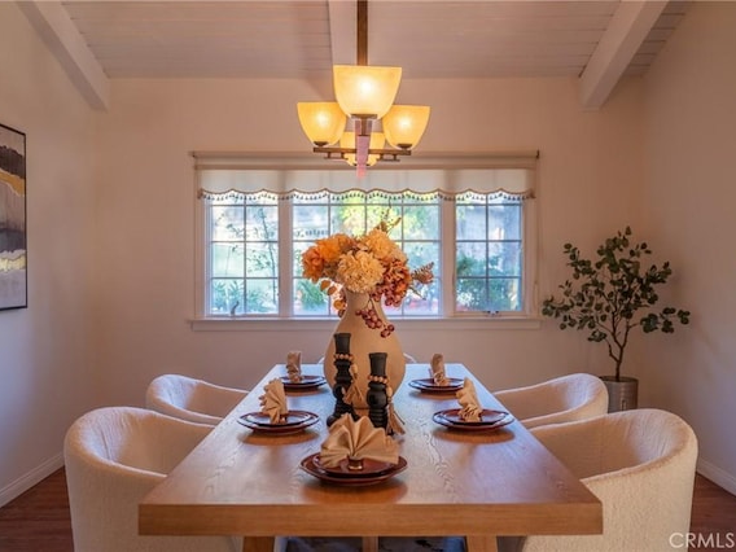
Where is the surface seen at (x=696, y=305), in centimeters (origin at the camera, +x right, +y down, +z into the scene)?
(193, 17, 360)

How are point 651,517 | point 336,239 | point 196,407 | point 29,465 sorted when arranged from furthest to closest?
point 29,465, point 196,407, point 336,239, point 651,517

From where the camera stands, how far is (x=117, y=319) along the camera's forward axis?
414 centimetres

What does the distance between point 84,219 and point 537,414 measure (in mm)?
3086

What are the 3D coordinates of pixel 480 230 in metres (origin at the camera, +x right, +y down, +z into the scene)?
(0.79, -0.32, 4.28)

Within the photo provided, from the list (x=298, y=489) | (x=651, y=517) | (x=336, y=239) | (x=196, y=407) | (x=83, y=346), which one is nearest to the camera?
(x=298, y=489)

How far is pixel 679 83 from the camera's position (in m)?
3.72

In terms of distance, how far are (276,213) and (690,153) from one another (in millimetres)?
2637

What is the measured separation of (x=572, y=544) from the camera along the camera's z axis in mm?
1510

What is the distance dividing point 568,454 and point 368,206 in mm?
2577

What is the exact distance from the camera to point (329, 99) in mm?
4173

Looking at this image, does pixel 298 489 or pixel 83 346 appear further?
pixel 83 346

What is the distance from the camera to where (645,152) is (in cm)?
415

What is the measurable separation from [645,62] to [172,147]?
3.21 metres

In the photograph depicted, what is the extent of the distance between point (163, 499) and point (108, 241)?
3.30 m

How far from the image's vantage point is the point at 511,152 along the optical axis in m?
4.15

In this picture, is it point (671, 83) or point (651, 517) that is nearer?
point (651, 517)

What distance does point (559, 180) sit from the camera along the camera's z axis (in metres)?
4.19

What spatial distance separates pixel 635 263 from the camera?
12.4 feet

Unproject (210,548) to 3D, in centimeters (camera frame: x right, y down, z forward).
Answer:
(-39, 68, 152)

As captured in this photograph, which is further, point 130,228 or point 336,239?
point 130,228

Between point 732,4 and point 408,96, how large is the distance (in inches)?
74.9

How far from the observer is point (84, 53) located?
375 cm
